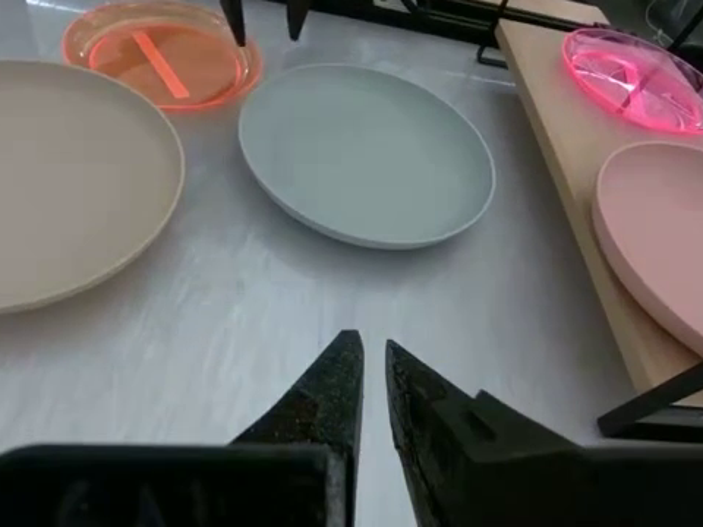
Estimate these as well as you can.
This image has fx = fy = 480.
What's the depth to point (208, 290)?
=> About 27 cm.
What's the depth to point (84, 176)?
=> About 29 cm.
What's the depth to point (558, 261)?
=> About 35 cm.
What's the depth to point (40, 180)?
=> About 28 cm.
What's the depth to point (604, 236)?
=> About 30 cm.
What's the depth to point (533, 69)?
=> About 43 cm.
